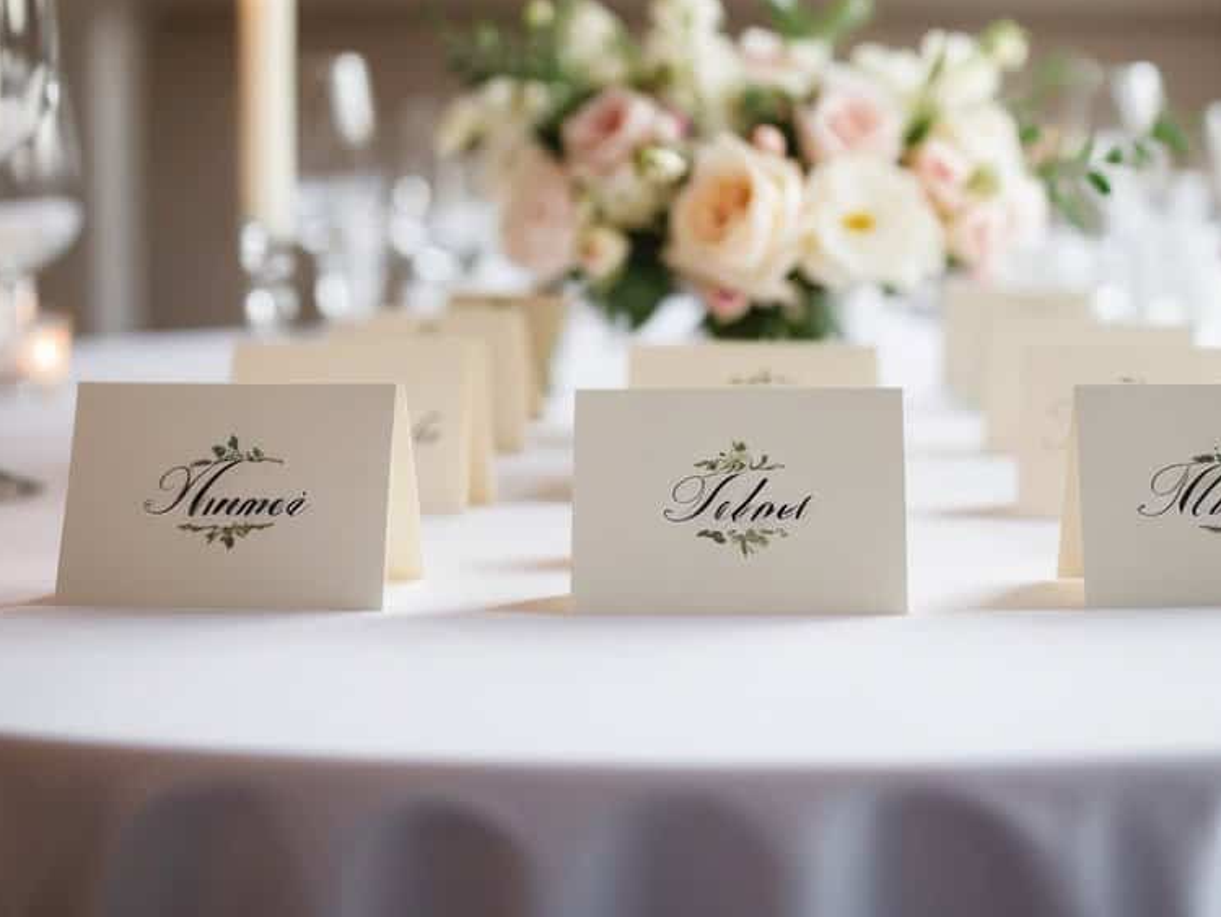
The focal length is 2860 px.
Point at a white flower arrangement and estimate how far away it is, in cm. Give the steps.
Pixel: (761, 152)
Edges: (450, 127), (1171, 145)
Size in the image = √((1171 - 450)² + (145 - 127)²) = 721 px
Actual size ≈ 27.2 cm
Depth = focal length · actual size / size in the image = 2860 · 27.2 / 721 = 107.9 cm
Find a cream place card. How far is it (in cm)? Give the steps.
Pixel: (238, 495)
Edges: (69, 499), (414, 492)
Size in the image = √((414 - 69)² + (499 - 492)²) = 345 px
Actual size ≈ 9.2 cm
Depth = focal length · actual size / size in the image = 2860 · 9.2 / 345 = 76.3 cm
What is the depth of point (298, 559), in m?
0.754
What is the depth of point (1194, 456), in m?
0.763
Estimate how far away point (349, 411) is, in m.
0.766
